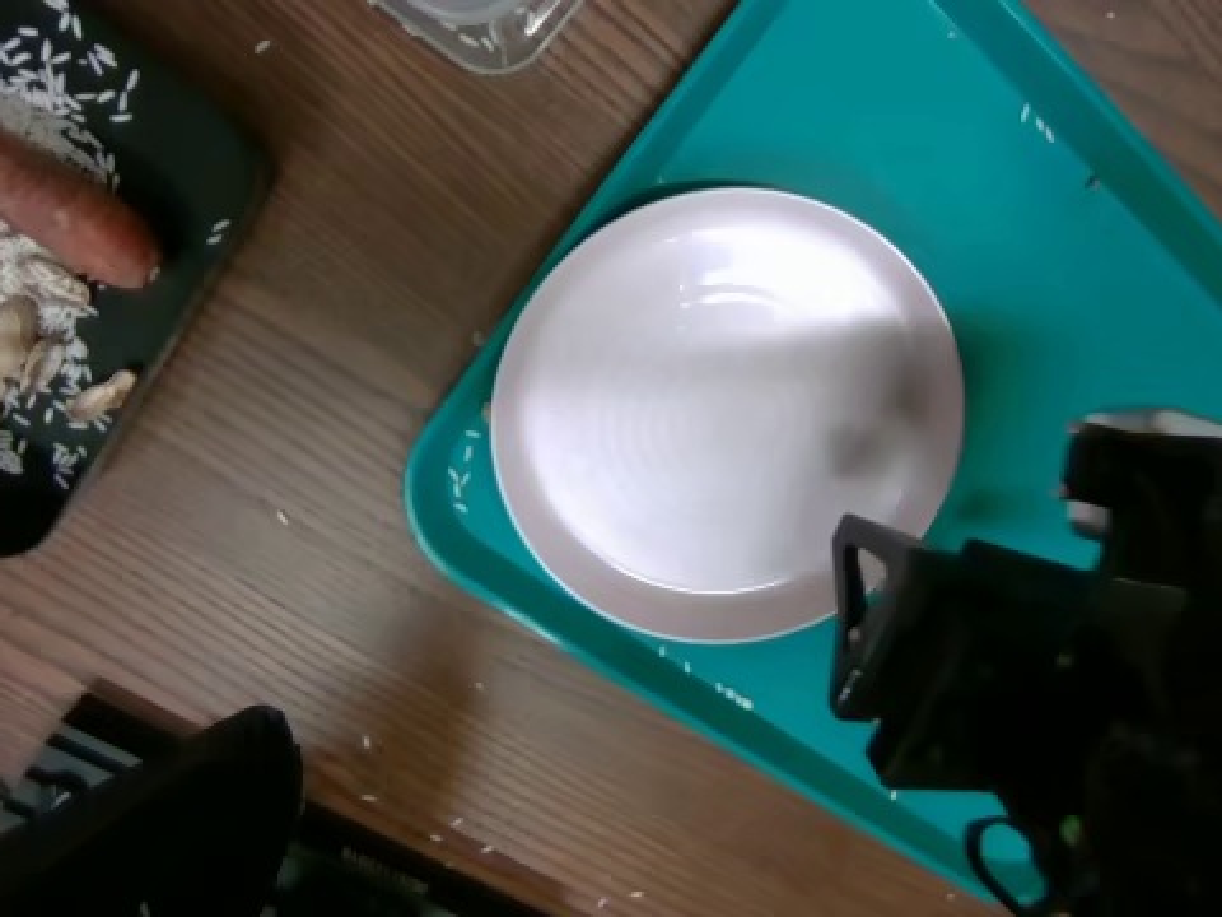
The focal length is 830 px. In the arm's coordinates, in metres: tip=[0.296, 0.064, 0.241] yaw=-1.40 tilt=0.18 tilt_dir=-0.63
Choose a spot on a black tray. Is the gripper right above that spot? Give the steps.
Black tray: pixel (192, 164)
Where the gripper would land: (615, 344)
Gap right in the picture: about -0.144 m
Gap up in the picture: about 0.064 m
Picture right, in the arm's axes = (cos(yaw), sin(yaw)) = (cos(-1.40), sin(-1.40)) = (0.170, -0.985)
Picture up, in the arm's axes = (-sin(yaw), cos(yaw)) = (0.985, 0.170)
Move = gap right * picture right + gap up * picture up = -0.144 * (0.170, -0.985) + 0.064 * (0.985, 0.170) = (0.039, 0.153) m
Target = tip + move = (0.296, 0.064) + (0.039, 0.153) = (0.335, 0.217) m
Length of the move = sqrt(0.039^2 + 0.153^2) = 0.158 m
Lined up (within 0.02 m)? 0.158 >= 0.02, so no
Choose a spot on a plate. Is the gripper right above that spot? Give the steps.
Plate: pixel (729, 383)
Where the gripper would land: (615, 344)
Gap right in the picture: about 0.046 m
Gap up in the picture: about -0.017 m
Picture right, in the arm's axes = (cos(yaw), sin(yaw)) = (cos(-1.40), sin(-1.40)) = (0.170, -0.985)
Picture up, in the arm's axes = (-sin(yaw), cos(yaw)) = (0.985, 0.170)
Move = gap right * picture right + gap up * picture up = 0.046 * (0.170, -0.985) + (-0.017) * (0.985, 0.170) = (-0.009, -0.048) m
Target = tip + move = (0.296, 0.064) + (-0.009, -0.048) = (0.287, 0.016) m
Length of the move = sqrt((-0.009)^2 + (-0.048)^2) = 0.049 m
Lined up (within 0.02 m)? 0.049 >= 0.02, so no
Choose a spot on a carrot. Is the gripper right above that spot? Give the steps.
Carrot: pixel (44, 199)
Where the gripper would land: (615, 344)
Gap right in the picture: about -0.180 m
Gap up in the picture: about 0.053 m
Picture right, in the arm's axes = (cos(yaw), sin(yaw)) = (cos(-1.40), sin(-1.40)) = (0.170, -0.985)
Picture up, in the arm's axes = (-sin(yaw), cos(yaw)) = (0.985, 0.170)
Move = gap right * picture right + gap up * picture up = -0.180 * (0.170, -0.985) + 0.053 * (0.985, 0.170) = (0.022, 0.186) m
Target = tip + move = (0.296, 0.064) + (0.022, 0.186) = (0.318, 0.250) m
Length of the move = sqrt(0.022^2 + 0.186^2) = 0.187 m
Lined up (within 0.02 m)? 0.187 >= 0.02, so no
